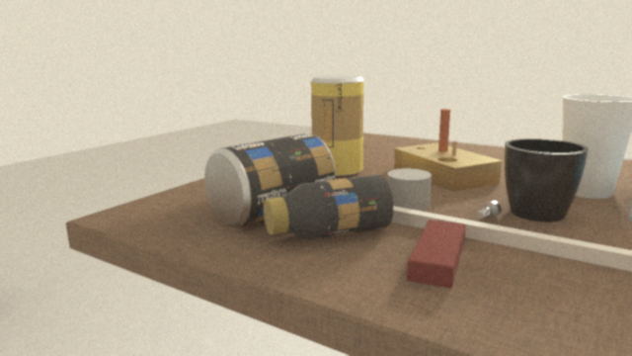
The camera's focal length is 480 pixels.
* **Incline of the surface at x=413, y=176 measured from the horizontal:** 2 deg
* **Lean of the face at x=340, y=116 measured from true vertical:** 0 deg
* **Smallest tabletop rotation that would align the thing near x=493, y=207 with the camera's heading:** 48 deg
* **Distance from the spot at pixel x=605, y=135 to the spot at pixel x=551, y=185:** 4 inches
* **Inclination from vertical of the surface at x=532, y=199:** 12 deg
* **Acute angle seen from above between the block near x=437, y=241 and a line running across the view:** 68 deg
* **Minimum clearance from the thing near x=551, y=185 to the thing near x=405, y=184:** 3 inches
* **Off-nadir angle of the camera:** 74 deg
